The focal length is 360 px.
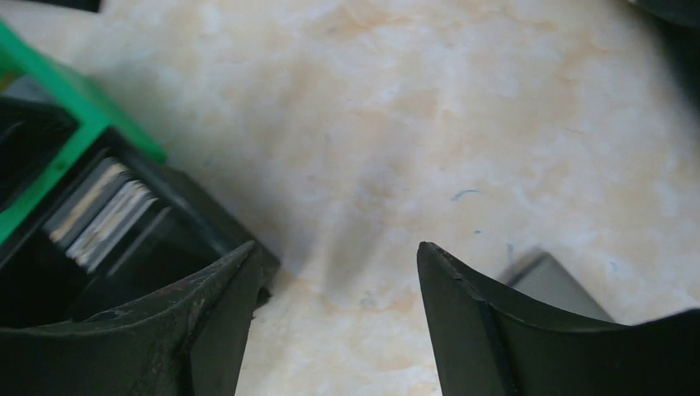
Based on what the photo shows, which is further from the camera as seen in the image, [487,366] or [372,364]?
[372,364]

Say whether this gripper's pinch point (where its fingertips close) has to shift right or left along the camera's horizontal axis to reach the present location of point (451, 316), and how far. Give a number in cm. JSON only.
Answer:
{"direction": "right", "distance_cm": 3.4}

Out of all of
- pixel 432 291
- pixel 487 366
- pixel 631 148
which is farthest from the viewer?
pixel 631 148

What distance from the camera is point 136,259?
0.632 ft

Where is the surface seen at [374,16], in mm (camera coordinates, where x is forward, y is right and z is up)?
(264, 18, 137)

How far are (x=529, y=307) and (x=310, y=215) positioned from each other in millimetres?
189

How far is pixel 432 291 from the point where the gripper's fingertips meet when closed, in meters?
0.04

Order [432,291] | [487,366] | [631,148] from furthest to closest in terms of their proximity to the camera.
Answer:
[631,148] → [432,291] → [487,366]

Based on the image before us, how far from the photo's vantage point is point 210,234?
7.62 inches

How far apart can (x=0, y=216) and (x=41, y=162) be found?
0.04m

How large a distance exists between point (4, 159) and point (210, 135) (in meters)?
0.12

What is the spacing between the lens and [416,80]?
0.26m

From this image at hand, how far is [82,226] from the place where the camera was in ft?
0.61

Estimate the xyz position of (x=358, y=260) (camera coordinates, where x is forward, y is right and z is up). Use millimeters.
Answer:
(250, 6, -42)

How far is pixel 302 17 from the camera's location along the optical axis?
0.882ft

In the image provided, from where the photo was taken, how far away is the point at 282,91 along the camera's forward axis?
26.5cm

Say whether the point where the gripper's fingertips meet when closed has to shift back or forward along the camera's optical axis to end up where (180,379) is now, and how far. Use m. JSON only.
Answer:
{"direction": "back", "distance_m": 0.073}

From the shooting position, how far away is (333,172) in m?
0.26

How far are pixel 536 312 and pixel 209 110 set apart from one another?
0.851 ft

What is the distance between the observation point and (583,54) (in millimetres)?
248

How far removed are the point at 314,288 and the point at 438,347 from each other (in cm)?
14.4

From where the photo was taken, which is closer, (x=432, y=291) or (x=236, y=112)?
(x=432, y=291)

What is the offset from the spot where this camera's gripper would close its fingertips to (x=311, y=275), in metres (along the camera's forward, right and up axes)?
(0.103, -0.023, -0.032)

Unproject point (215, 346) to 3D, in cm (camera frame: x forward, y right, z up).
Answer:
(9.6, -3.6, -4.0)

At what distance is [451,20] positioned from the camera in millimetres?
258

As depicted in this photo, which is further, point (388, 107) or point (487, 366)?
point (388, 107)

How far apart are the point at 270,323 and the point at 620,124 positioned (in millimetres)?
279
